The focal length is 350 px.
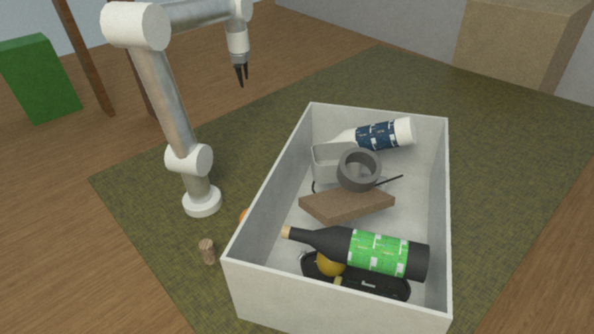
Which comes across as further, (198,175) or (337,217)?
(198,175)

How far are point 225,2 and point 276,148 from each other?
1.678 feet

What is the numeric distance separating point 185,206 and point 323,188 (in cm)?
41.7

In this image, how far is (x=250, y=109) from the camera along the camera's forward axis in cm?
148.4

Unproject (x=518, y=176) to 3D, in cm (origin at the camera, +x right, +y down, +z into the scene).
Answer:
(69.8, 3.0, 108.7)

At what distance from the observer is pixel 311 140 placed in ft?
3.718

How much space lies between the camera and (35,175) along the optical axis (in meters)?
2.307

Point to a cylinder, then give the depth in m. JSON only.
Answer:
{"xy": [207, 251], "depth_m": 0.852}

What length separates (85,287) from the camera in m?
1.634

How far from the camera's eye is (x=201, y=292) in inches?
32.53

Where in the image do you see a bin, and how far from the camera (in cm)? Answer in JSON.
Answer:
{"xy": [329, 158], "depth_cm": 98.9}

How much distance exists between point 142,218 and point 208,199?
20.7cm

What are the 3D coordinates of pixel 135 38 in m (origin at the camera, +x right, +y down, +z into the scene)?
(-0.307, -0.244, 0.656)

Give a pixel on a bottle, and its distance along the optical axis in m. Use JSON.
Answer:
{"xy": [366, 250], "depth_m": 0.680}

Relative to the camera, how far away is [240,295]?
0.699 metres

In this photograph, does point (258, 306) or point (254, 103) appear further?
point (254, 103)

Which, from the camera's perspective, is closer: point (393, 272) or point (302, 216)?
point (393, 272)

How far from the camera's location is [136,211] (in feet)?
3.424

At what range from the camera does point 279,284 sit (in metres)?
0.625

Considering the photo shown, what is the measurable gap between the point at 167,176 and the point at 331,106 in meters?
0.594
